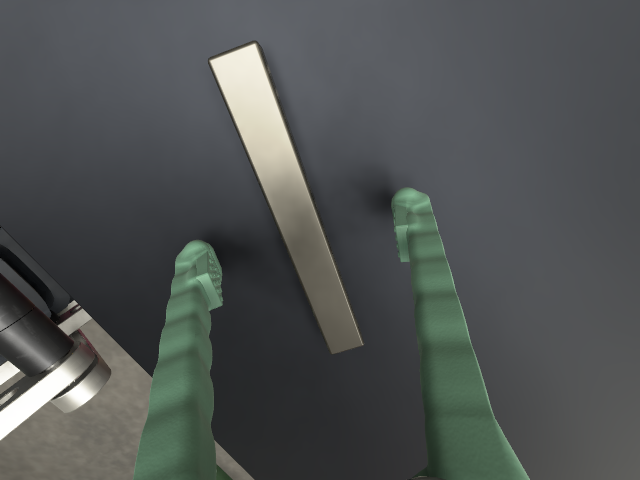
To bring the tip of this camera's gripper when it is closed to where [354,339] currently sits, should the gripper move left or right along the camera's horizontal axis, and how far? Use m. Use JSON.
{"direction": "right", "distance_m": 0.031}

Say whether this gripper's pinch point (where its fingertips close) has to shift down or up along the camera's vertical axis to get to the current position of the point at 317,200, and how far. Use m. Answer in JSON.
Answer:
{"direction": "up", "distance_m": 0.020}

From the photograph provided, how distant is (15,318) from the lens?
0.938 feet

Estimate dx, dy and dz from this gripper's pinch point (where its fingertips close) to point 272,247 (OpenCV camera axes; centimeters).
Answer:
(-2.0, 0.8, 2.0)

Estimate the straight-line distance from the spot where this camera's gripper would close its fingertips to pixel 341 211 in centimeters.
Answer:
2.8

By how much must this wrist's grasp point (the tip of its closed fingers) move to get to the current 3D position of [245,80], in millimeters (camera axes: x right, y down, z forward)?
(-24, -67, -33)

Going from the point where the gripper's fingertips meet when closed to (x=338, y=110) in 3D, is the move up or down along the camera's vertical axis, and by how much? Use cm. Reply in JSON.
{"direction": "up", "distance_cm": 6.4}

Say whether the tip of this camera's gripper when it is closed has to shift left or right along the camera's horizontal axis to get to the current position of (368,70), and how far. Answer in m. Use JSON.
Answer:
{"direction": "right", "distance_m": 0.033}

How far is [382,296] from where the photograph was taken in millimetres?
212

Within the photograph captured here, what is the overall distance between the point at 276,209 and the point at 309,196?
1.9 cm

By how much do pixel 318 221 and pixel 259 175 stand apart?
0.127 feet

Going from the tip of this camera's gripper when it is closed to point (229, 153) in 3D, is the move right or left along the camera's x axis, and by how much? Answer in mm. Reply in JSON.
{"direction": "left", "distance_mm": 40}

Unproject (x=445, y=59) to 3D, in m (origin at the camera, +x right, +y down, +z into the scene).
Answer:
(0.063, -0.090, 0.157)

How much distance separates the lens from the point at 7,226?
17.9cm

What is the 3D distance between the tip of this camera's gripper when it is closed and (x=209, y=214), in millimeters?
57

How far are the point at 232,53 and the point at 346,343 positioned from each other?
171 mm

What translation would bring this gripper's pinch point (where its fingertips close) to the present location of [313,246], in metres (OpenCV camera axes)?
(0.005, 0.007, 0.001)

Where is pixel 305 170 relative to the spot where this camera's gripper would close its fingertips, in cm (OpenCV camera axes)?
(0.1, -3.5, 0.2)

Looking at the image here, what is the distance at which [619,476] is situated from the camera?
31.5 cm

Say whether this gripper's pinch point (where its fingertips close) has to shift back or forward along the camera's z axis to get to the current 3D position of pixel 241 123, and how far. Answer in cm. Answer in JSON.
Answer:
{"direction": "back", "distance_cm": 2.6}
